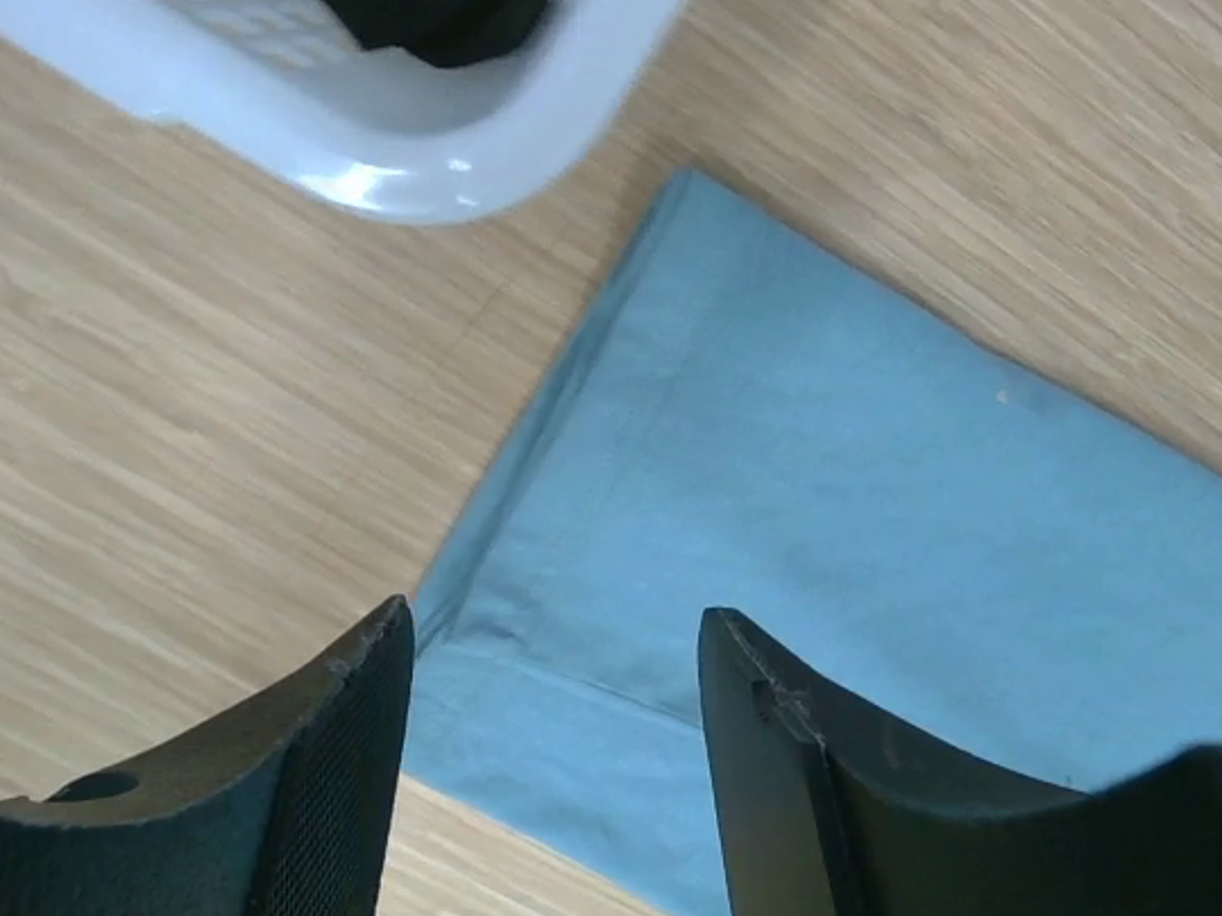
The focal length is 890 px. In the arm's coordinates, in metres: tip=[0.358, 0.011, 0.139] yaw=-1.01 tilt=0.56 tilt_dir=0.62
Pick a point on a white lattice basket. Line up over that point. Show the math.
White lattice basket: pixel (225, 51)
Going straight down, the gripper lands at: (581, 444)
Offset right in the picture ≈ -0.055 m
Offset up in the picture ≈ 0.090 m
Picture right, in the arm's axes = (cos(yaw), sin(yaw)) = (cos(-1.01), sin(-1.01)) = (0.532, -0.847)
Picture up, in the arm's axes = (-sin(yaw), cos(yaw)) = (0.847, 0.532)
Move = offset right · picture right + offset up · picture up = -0.055 · (0.532, -0.847) + 0.090 · (0.847, 0.532) = (0.047, 0.094) m
New position = tip + move = (0.358, 0.011) + (0.047, 0.094) = (0.405, 0.105) m
Length of the move = √(0.047² + 0.094²) = 0.105 m
Lined up before moving (within 0.02 m)? 0.105 ≥ 0.02, so no
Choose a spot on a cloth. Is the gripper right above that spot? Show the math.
Cloth: pixel (758, 436)
Going straight down, the gripper lands at: (581, 444)
Offset right in the picture ≈ 0.053 m
Offset up in the picture ≈ 0.003 m
Picture right, in the arm's axes = (cos(yaw), sin(yaw)) = (cos(-1.01), sin(-1.01)) = (0.532, -0.847)
Picture up, in the arm's axes = (-sin(yaw), cos(yaw)) = (0.847, 0.532)
Move = offset right · picture right + offset up · picture up = 0.053 · (0.532, -0.847) + 0.003 · (0.847, 0.532) = (0.031, -0.043) m
New position = tip + move = (0.358, 0.011) + (0.031, -0.043) = (0.389, -0.032) m
Length of the move = √(0.031² + (-0.043)²) = 0.053 m
Lined up (within 0.02 m)? 0.053 ≥ 0.02, so no
